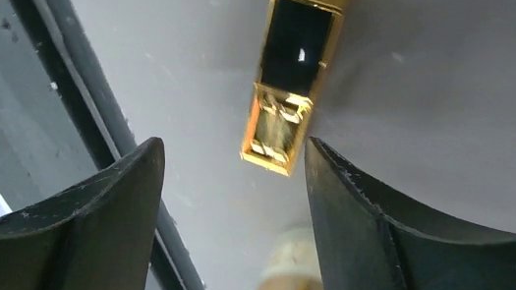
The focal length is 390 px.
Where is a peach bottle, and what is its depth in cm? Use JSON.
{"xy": [288, 287], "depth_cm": 17.3}
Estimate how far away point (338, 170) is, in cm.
10.8
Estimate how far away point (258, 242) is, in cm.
22.5
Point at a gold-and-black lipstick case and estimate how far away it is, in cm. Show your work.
Pixel: (295, 76)
Endpoints: (259, 64), (321, 82)
Size in pixels = √((321 − 259)² + (82 − 64)²) = 65 px
Physical size ≈ 2.2 cm
Depth = focal length × physical size / size in pixels = 390 × 2.2 / 65 = 13.2 cm
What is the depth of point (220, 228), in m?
0.232
